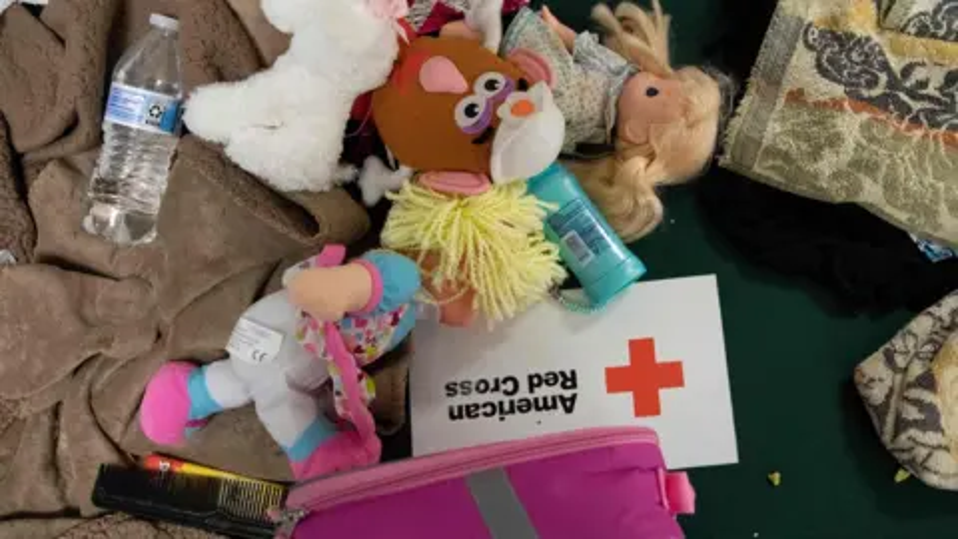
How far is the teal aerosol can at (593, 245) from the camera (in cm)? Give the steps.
Edges: (527, 180), (617, 296)
Physical size: about 13.8 cm
Apparent size = sqrt((617 - 527)^2 + (296 - 180)^2) = 147 px
Focal length: about 1000 px
Distance = focal length * physical size / apparent size = 1000 * 13.8 / 147 = 93.9 cm
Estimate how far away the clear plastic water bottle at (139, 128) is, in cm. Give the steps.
Edges: (165, 14), (120, 244)
Physical size: about 23.7 cm
Apparent size = sqrt((165 - 120)^2 + (244 - 14)^2) = 234 px
Distance = focal length * physical size / apparent size = 1000 * 23.7 / 234 = 101.3 cm
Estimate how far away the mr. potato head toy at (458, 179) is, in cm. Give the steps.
Edges: (451, 33), (467, 323)
Physical size: about 25.6 cm
Apparent size = sqrt((467 - 451)^2 + (323 - 33)^2) = 290 px
Distance = focal length * physical size / apparent size = 1000 * 25.6 / 290 = 88.3 cm
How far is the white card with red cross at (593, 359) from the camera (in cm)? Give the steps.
Edges: (410, 401), (727, 368)
Physical size: about 32.6 cm
Apparent size = sqrt((727 - 410)^2 + (401 - 368)^2) = 319 px
Distance = focal length * physical size / apparent size = 1000 * 32.6 / 319 = 102.2 cm
